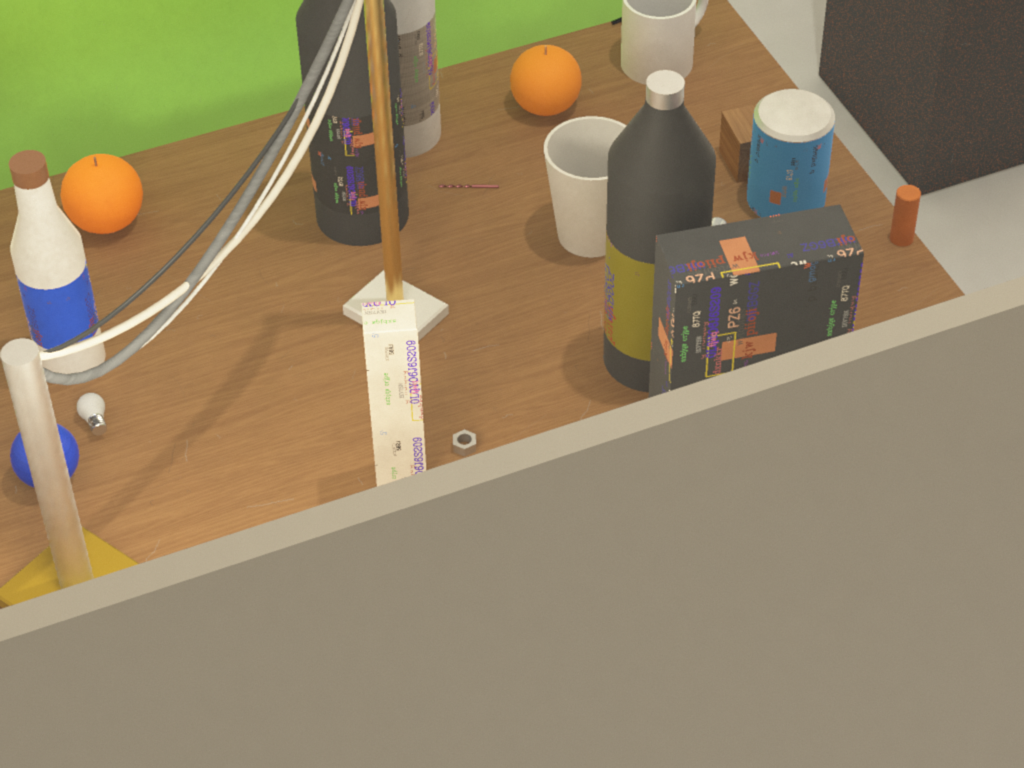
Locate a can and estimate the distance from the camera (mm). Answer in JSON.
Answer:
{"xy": [790, 153], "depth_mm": 2033}

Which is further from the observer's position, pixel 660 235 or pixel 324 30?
pixel 324 30

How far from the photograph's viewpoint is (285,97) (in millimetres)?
2332

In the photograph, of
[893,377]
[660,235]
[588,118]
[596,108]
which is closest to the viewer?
[893,377]

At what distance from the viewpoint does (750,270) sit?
1.737 metres

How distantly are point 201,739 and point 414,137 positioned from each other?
1.009 meters

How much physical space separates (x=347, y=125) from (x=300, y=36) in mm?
92

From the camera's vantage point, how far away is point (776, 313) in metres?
1.776

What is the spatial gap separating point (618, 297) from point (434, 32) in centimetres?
36.7

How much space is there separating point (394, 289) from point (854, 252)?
1.460 ft

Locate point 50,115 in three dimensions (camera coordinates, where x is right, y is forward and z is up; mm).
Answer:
(-459, 2228, 267)

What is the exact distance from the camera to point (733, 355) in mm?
1801

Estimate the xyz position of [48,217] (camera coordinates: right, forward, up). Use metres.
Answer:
(-0.384, 1.857, 0.138)

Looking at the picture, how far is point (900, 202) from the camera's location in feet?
6.704

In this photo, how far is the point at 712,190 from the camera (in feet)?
5.985

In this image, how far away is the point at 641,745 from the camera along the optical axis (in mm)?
1448

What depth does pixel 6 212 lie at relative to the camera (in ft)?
6.986

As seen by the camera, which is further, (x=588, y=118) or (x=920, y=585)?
(x=588, y=118)

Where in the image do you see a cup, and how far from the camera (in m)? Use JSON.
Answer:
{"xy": [581, 181], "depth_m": 1.993}
